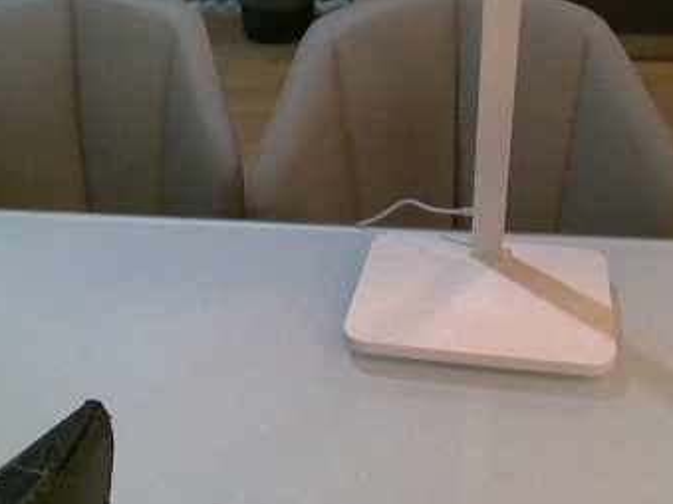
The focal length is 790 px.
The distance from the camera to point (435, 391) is 0.603 m.
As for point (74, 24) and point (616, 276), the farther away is point (74, 24).
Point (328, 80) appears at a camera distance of 0.903 m.
